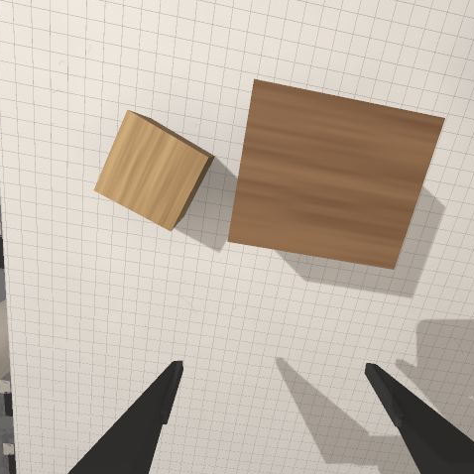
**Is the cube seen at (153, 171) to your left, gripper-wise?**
yes

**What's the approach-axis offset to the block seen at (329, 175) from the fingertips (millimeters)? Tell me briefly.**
Close to 9 mm.

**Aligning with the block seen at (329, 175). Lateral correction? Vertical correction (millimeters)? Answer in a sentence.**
Correction is 21 mm right and 81 mm up.

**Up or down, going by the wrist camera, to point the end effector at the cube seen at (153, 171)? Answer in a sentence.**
Shift up, then it points at the cube seen at (153, 171).

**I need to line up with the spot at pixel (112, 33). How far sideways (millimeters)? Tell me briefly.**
Roughly 88 mm left for the spot at pixel (112, 33).

